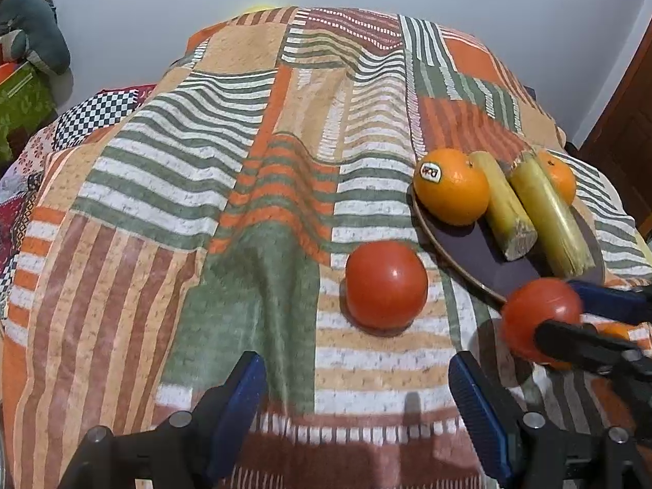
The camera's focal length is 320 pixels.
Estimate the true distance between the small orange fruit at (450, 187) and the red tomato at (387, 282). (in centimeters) 9.3 cm
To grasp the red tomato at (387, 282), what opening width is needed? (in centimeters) 4.5 cm
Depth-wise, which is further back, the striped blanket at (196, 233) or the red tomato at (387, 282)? The striped blanket
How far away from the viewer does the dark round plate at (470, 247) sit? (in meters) 0.233 m
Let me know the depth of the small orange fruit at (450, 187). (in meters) 0.208 m
